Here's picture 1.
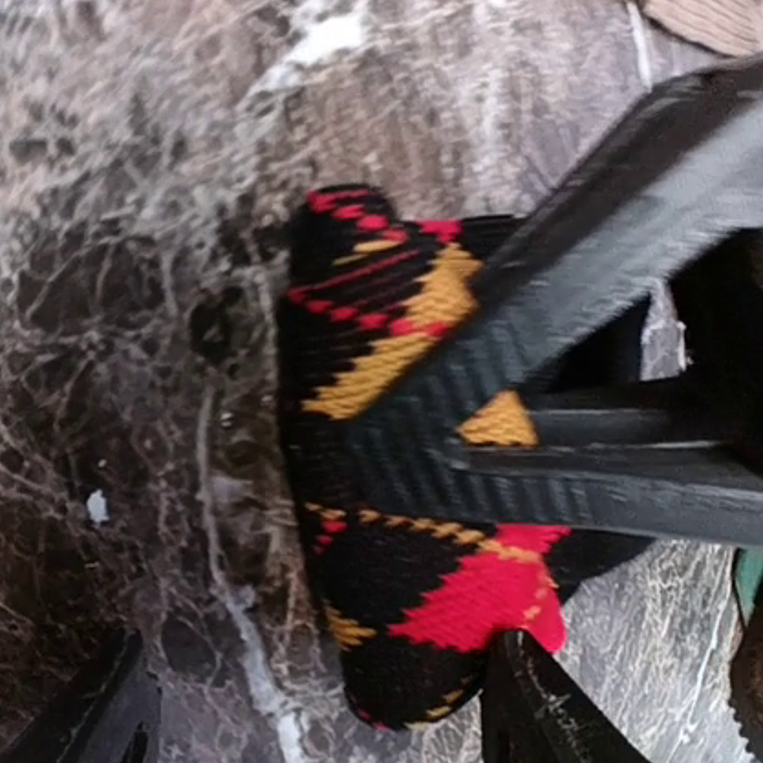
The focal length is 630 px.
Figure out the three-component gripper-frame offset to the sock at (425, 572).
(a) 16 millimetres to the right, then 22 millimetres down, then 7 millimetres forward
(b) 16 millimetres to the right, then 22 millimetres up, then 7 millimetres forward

b

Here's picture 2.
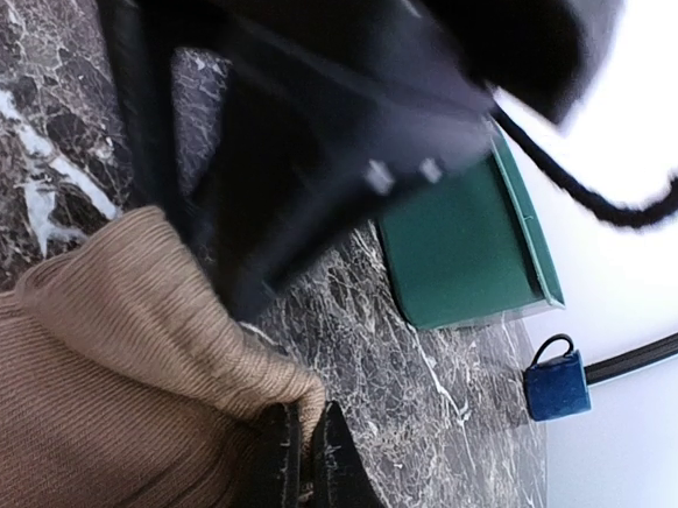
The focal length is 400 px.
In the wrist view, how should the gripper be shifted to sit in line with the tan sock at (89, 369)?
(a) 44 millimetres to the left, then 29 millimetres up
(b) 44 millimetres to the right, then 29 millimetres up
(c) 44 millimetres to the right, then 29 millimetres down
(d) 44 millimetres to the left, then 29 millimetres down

a

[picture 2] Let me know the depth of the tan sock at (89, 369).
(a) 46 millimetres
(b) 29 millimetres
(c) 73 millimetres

c

